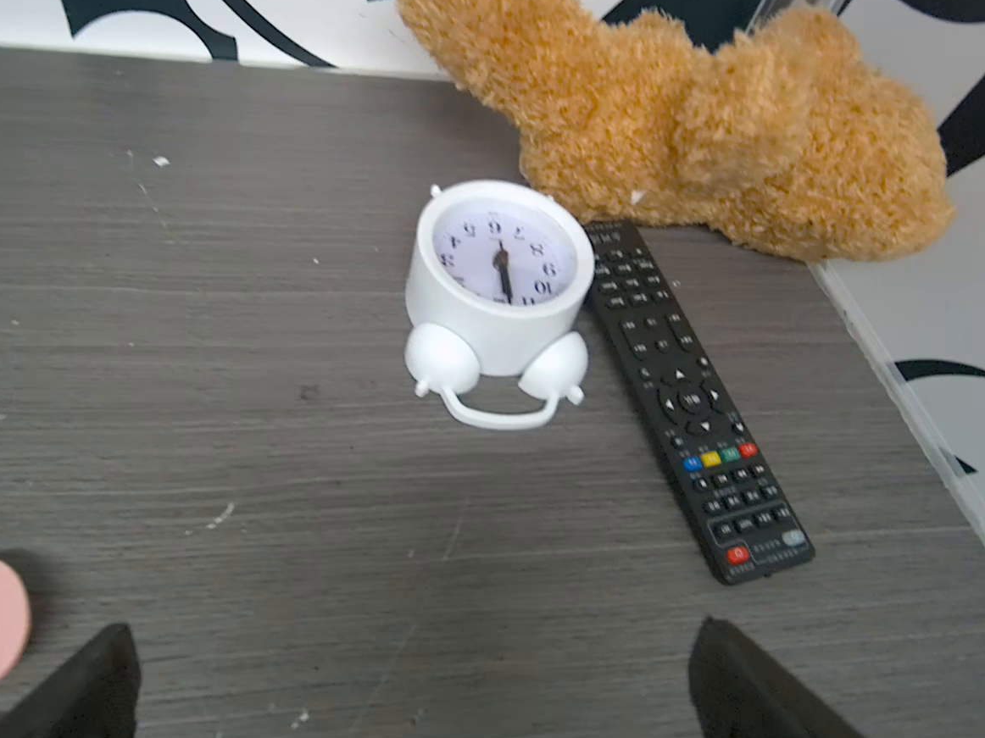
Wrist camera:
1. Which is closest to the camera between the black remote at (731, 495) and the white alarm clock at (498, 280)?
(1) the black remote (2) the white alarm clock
1
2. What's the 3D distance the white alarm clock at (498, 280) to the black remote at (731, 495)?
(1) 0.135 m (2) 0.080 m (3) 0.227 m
1
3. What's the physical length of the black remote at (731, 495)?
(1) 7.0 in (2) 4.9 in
1
